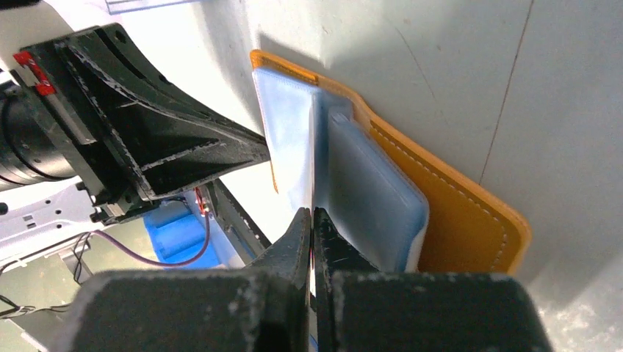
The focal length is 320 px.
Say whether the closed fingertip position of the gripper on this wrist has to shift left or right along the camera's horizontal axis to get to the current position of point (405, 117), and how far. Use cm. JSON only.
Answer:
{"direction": "right", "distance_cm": 3.2}

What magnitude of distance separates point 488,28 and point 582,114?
0.029 m

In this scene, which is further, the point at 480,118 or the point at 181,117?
the point at 181,117

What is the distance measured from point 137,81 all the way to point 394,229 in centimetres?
16.4

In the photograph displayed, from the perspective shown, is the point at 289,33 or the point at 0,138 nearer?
the point at 289,33

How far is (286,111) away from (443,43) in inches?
3.37

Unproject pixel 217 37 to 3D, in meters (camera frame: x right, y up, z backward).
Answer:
(-0.069, 0.100, -0.223)

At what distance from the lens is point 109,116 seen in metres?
0.174

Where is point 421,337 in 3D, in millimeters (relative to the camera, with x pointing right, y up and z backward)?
(10, -15, -30)

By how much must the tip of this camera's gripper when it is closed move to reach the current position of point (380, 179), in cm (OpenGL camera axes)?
(2.3, 1.6, 4.2)

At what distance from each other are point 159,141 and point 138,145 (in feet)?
0.038

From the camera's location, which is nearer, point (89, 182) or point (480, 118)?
point (480, 118)

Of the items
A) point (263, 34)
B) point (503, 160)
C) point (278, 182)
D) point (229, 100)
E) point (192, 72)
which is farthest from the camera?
point (192, 72)

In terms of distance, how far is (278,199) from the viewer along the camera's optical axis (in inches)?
9.72

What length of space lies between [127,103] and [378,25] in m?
0.149

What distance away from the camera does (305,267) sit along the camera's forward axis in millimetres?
80

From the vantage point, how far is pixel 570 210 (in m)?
0.076

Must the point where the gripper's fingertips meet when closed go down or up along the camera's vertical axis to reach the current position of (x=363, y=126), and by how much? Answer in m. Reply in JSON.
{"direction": "up", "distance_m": 0.037}

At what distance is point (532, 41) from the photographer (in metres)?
0.069

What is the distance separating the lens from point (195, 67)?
29.9cm

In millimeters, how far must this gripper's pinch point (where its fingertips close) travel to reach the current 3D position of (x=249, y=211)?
205

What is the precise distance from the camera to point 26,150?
18.0 centimetres

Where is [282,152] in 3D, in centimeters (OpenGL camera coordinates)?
(-1.8, 1.4, -18.0)

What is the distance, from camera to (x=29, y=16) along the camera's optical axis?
17.4 centimetres

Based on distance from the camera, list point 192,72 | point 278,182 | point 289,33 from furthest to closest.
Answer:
point 192,72 → point 278,182 → point 289,33

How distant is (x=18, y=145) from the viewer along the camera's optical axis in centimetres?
17.9

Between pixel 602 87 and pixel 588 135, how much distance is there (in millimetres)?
10
